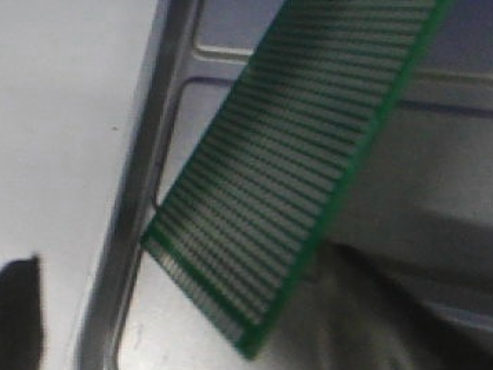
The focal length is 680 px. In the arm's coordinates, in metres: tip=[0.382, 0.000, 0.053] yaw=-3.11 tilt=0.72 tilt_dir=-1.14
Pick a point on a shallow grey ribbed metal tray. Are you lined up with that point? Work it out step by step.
Shallow grey ribbed metal tray: pixel (479, 202)
Spot straight below the gripper: (254, 308)
Error right in the image ≈ 0.052 m
Error up in the image ≈ 0.021 m
Image right, in the arm's axes = (cos(yaw), sin(yaw)) = (cos(-3.11), sin(-3.11)) = (-1.000, -0.032)
Image up, in the arm's axes = (-sin(yaw), cos(yaw)) = (0.032, -1.000)
Move = error right × image right + error up × image up = 0.052 × (-1.000, -0.032) + 0.021 × (0.032, -1.000) = (-0.051, -0.023) m
Target = tip + move = (0.382, 0.000) + (-0.051, -0.023) = (0.331, -0.023) m
Length of the move = √((-0.051)² + (-0.023)²) = 0.056 m
Lined up (within 0.02 m)? 0.056 ≥ 0.02, so no
